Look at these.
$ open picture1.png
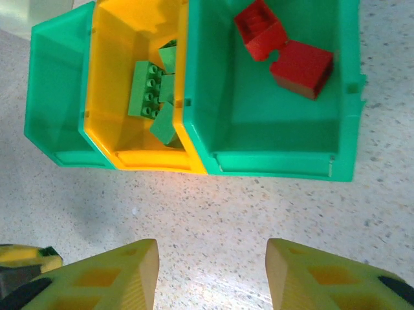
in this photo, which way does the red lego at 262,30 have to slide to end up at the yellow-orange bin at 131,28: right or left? left
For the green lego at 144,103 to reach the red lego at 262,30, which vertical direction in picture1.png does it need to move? up
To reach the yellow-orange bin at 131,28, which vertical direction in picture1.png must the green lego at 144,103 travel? up
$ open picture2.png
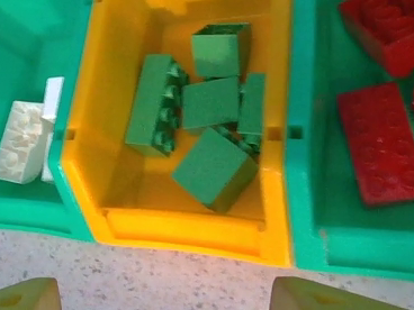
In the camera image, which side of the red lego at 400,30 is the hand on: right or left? left
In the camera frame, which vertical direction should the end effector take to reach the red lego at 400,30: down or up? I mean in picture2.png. up
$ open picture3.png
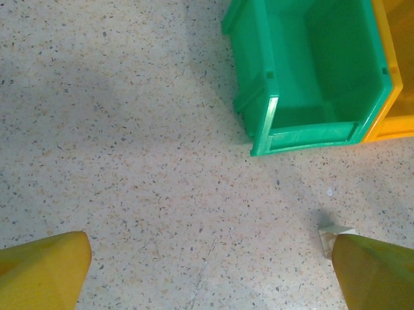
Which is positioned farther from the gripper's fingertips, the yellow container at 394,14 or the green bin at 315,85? yellow container
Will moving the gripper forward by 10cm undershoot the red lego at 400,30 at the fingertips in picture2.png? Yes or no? yes
